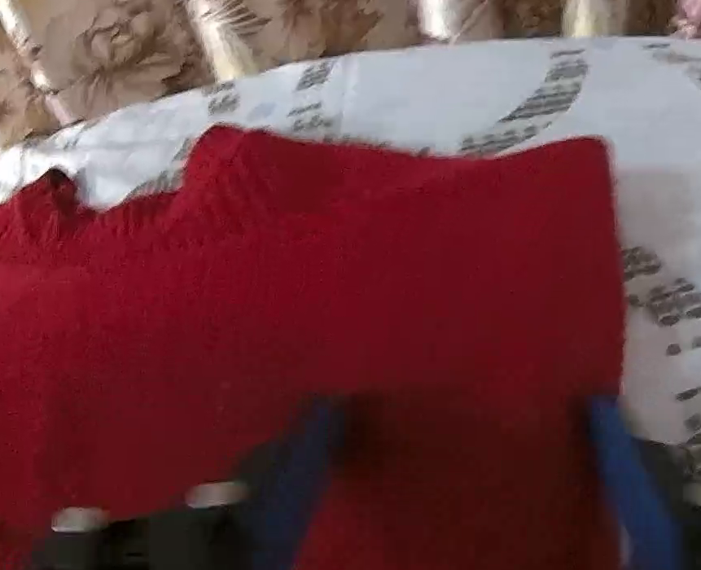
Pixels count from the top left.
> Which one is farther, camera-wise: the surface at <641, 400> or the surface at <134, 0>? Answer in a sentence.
I think the surface at <134, 0>.
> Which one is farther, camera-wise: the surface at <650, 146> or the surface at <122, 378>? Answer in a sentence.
I think the surface at <650, 146>.
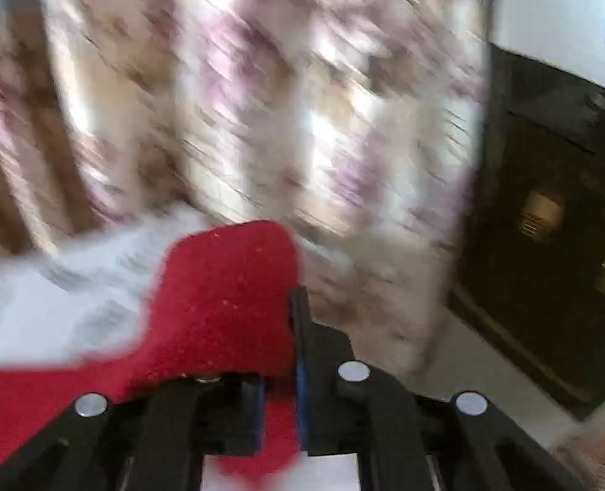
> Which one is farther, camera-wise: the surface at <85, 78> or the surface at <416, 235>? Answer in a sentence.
I think the surface at <416, 235>.
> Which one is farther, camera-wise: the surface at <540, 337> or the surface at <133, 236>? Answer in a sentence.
I think the surface at <540, 337>.
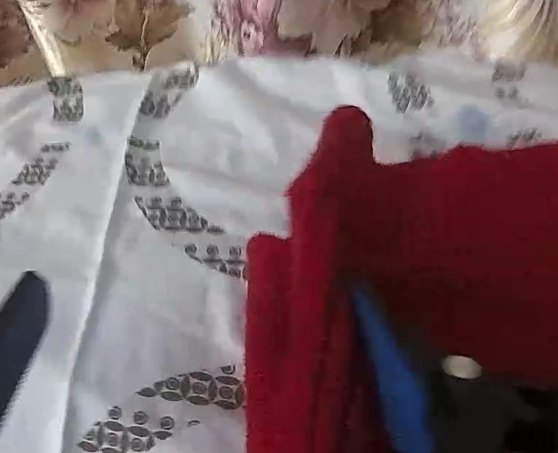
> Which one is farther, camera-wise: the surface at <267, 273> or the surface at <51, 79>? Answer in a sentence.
I think the surface at <51, 79>.
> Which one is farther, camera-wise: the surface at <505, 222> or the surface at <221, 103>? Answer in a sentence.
I think the surface at <221, 103>.
